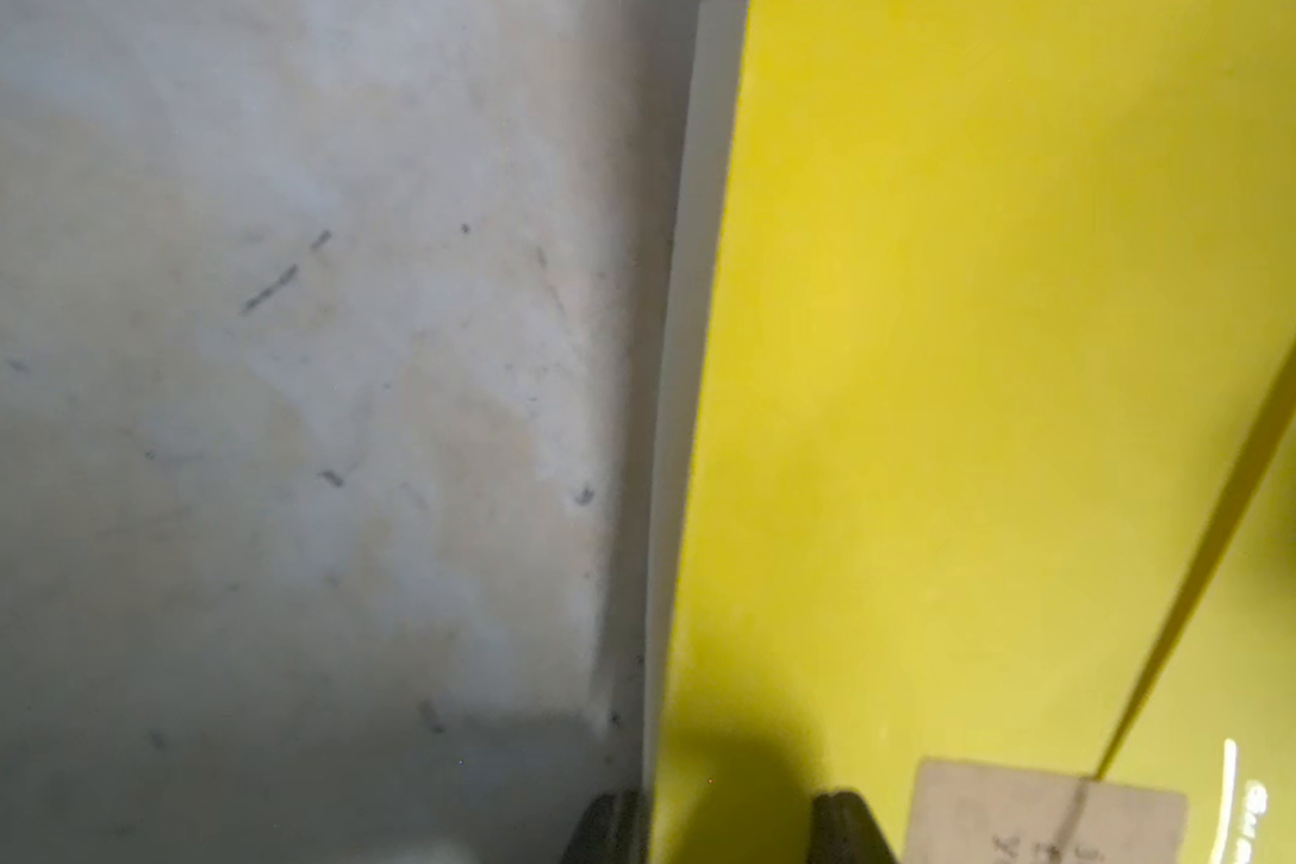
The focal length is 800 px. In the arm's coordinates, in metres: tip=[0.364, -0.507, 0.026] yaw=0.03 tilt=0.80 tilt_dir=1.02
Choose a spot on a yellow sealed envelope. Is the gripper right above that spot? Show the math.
Yellow sealed envelope: pixel (1055, 341)
Where the gripper would land: (711, 808)
Error right in the image ≈ 0.029 m
Error up in the image ≈ 0.053 m
Image right, in the arm's axes = (cos(yaw), sin(yaw)) = (cos(0.03), sin(0.03)) = (1.000, 0.030)
Image up, in the arm's axes = (-sin(yaw), cos(yaw)) = (-0.030, 1.000)
Move = error right * image right + error up * image up = 0.029 * (1.000, 0.030) + 0.053 * (-0.030, 1.000) = (0.027, 0.054) m
Target = tip + move = (0.364, -0.507) + (0.027, 0.054) = (0.391, -0.453) m
Length of the move = sqrt(0.027^2 + 0.054^2) = 0.060 m
Lined up (within 0.02 m)? 0.060 >= 0.02, so no
